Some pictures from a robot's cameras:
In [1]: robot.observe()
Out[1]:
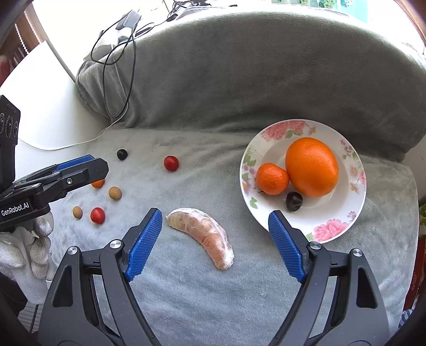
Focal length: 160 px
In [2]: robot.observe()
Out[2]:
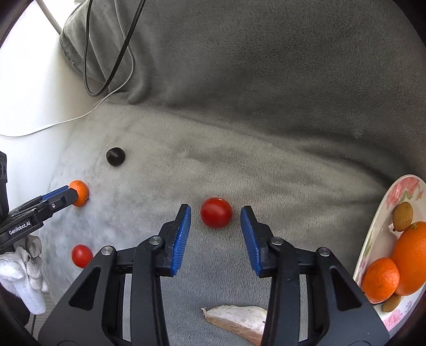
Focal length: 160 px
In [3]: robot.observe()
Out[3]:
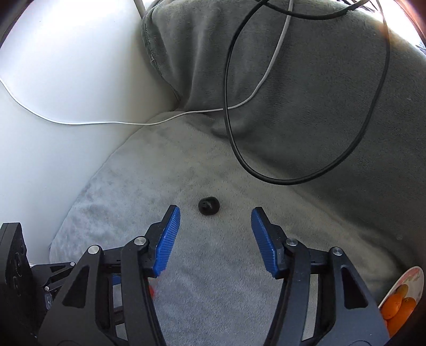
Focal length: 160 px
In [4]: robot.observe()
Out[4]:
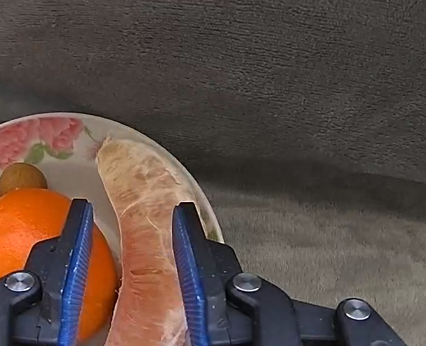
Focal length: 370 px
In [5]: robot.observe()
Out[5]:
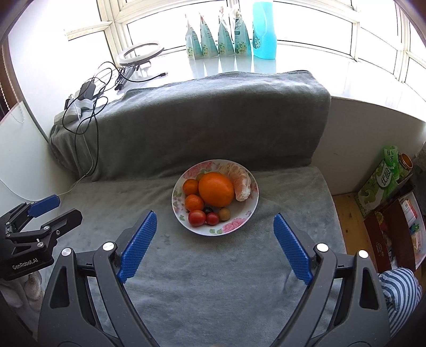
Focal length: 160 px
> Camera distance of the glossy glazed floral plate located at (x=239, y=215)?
30 centimeters
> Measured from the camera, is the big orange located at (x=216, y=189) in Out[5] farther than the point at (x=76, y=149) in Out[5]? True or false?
false
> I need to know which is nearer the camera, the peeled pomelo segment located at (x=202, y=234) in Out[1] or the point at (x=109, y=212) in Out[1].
the peeled pomelo segment located at (x=202, y=234) in Out[1]
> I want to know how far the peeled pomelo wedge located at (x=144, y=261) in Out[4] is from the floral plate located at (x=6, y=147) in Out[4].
11 centimeters
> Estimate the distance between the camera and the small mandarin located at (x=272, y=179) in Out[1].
17 centimeters
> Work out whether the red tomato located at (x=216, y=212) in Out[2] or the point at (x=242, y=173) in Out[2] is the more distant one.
the point at (x=242, y=173) in Out[2]
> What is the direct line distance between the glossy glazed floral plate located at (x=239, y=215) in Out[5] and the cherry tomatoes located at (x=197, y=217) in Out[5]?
8 centimeters
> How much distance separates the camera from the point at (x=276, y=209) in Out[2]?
12 centimeters
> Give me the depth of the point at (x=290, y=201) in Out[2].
12 centimeters
